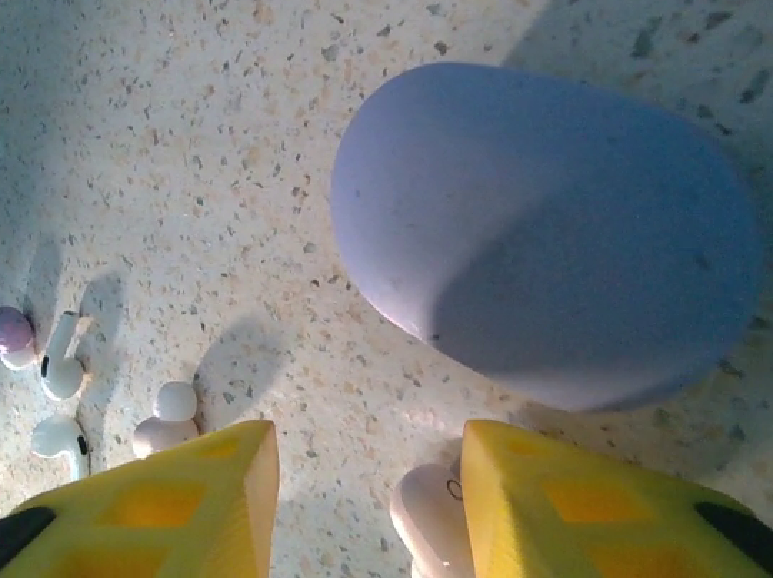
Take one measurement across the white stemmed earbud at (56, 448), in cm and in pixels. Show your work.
True size ≈ 1.9 cm
Edges: (32, 448), (87, 448)
Size in pixels = 87 - 32 = 55 px
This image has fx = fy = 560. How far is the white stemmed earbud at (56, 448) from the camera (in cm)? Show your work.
Depth = focal length · true size / size in pixels = 560 · 1.9 / 55 = 19.3 cm
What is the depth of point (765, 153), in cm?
7.5
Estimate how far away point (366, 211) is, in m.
0.085
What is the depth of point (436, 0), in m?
0.103
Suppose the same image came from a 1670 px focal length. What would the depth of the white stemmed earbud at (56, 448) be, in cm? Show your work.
Depth = focal length · true size / size in pixels = 1670 · 1.9 / 55 = 57.7 cm
